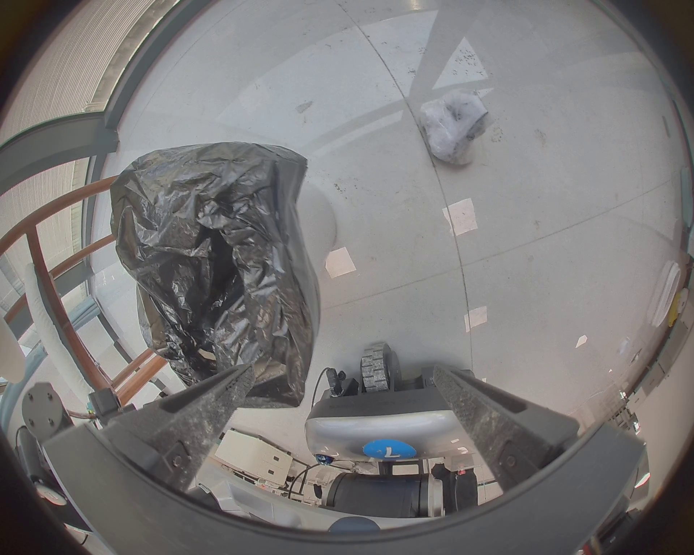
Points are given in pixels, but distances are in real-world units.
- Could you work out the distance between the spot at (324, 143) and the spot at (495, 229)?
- 360 mm
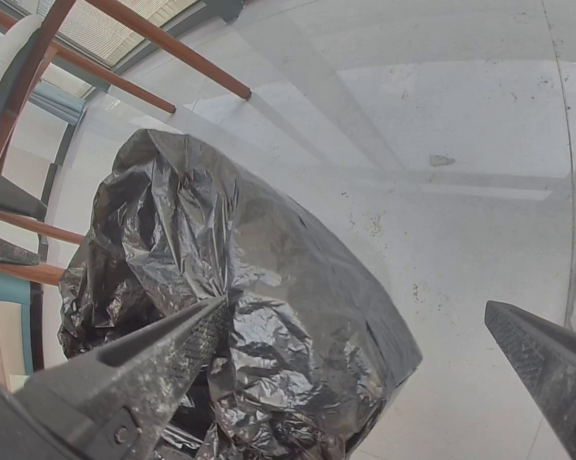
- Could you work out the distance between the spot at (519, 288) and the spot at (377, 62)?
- 379 mm
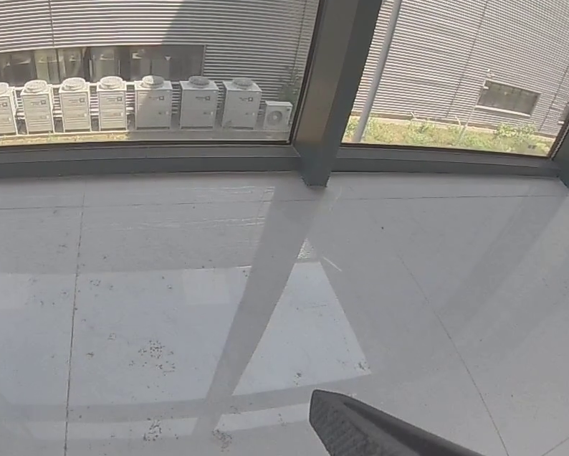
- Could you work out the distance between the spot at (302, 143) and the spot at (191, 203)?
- 401 mm
